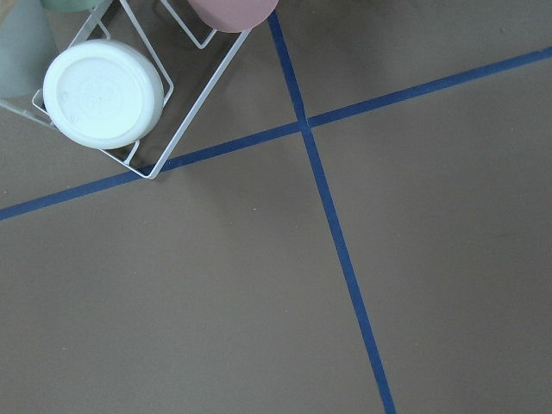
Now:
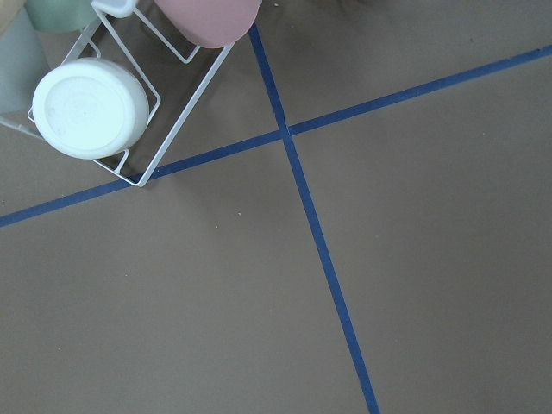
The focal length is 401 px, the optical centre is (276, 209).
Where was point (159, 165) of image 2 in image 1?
[170, 156]
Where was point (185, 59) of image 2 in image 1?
[200, 44]
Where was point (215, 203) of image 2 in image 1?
[229, 198]
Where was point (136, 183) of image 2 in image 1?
[147, 175]
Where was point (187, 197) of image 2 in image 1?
[200, 191]
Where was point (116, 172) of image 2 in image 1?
[126, 164]
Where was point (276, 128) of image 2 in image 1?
[295, 119]
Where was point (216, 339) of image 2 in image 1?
[228, 340]
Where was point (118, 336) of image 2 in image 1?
[126, 336]
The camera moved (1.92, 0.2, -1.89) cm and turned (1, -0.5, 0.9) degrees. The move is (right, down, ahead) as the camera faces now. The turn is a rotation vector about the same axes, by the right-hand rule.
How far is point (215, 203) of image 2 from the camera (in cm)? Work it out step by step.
Match in image 1: (229, 198)
Lens distortion: small
Without the rotation = (229, 198) rotated by (-1, 0.5, -0.9) degrees = (232, 206)
Parallax in x = 232 − 215 = 17 px
Pixels from centre = 232 − 276 = -44 px
Depth = (focal length × move right − pixels from centre × move ahead) / parallax = (401 × 1.92 − (-44) × (-1.89)) / 17 = (769.92 − 83.16) / 17 = 686.76 / 17 = 40.4 cm
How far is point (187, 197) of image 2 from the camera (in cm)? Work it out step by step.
Match in image 1: (200, 191)
Lens distortion: small
Without the rotation = (200, 191) rotated by (-1, 0.5, -0.9) degrees = (203, 199)
Parallax in x = 203 − 187 = 16 px
Pixels from centre = 203 − 276 = -73 px
Depth = (focal length × move right − pixels from centre × move ahead) / parallax = (401 × 1.92 − (-73) × (-1.89)) / 16 = (769.92 − 137.97) / 16 = 631.95 / 16 = 39.5 cm
